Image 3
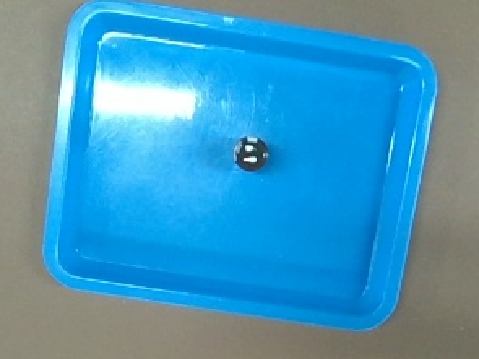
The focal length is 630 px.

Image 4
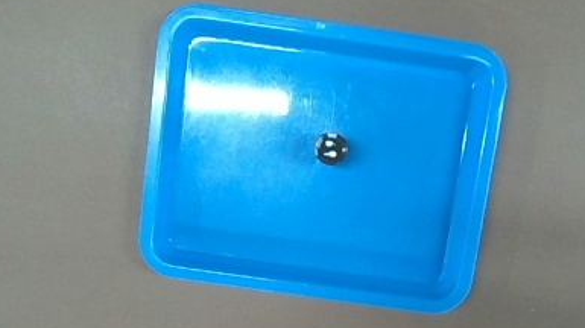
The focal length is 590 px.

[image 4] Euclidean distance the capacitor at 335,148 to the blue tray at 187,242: 186 mm
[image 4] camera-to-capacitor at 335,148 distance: 548 mm
